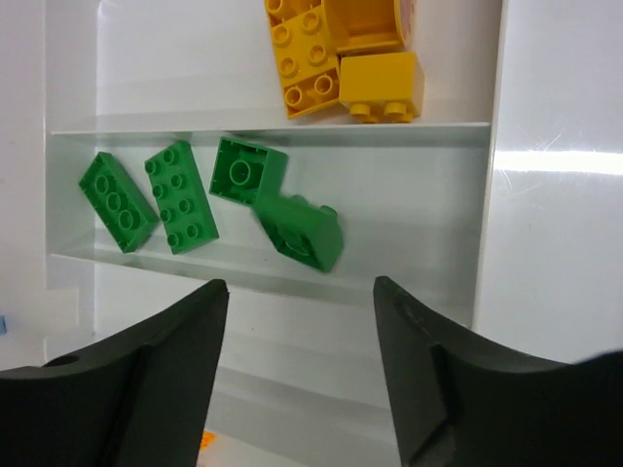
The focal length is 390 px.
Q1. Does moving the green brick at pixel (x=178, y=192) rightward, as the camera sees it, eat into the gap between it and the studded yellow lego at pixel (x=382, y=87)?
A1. yes

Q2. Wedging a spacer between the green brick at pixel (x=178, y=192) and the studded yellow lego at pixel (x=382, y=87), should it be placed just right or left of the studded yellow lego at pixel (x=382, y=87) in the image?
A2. left

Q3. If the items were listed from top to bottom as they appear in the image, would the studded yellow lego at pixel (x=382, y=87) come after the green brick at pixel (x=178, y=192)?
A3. no

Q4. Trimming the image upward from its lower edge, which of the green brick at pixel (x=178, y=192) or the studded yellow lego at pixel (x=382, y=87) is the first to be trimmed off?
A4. the green brick

